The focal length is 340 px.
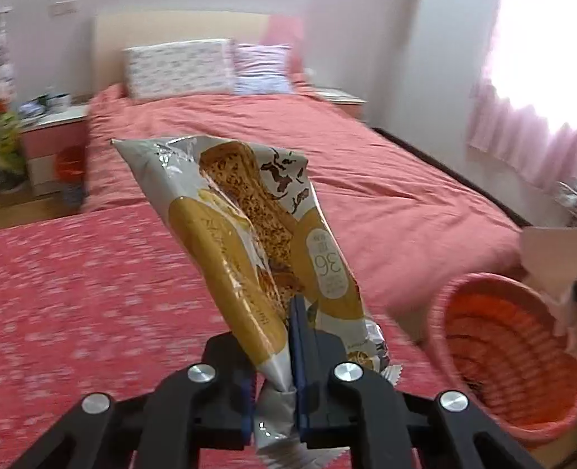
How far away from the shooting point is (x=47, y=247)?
37.0 centimetres

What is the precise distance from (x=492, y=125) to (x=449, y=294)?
235.5 centimetres

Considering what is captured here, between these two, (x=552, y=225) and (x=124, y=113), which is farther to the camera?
(x=552, y=225)

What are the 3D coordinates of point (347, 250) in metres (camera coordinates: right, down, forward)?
(0.150, 0.040, 0.874)

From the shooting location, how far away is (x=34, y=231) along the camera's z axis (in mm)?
387

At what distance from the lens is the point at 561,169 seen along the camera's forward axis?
5.713 ft

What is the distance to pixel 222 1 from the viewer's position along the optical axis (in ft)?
6.13

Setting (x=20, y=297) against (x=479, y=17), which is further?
(x=479, y=17)

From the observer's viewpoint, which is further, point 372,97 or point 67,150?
point 372,97

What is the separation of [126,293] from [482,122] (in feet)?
8.86

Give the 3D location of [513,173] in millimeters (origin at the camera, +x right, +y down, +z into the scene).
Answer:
(1709, -448, 2169)

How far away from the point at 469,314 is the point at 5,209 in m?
2.19

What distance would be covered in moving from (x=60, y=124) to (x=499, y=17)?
3.01 meters

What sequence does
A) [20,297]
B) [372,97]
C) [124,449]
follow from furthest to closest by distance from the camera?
[372,97], [20,297], [124,449]

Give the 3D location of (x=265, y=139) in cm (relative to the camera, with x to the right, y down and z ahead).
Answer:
(-9.9, -41.7, 147.4)

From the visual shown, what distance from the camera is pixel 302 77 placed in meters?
2.29

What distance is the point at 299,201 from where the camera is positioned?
0.14 m

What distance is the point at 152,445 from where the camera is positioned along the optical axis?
0.05 metres

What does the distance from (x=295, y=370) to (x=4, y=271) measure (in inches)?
16.65

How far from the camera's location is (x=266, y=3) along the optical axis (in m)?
2.02

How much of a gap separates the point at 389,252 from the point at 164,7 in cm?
197.8

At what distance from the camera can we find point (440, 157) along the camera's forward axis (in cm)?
273.1

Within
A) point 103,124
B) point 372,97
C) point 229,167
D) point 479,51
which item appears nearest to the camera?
point 229,167
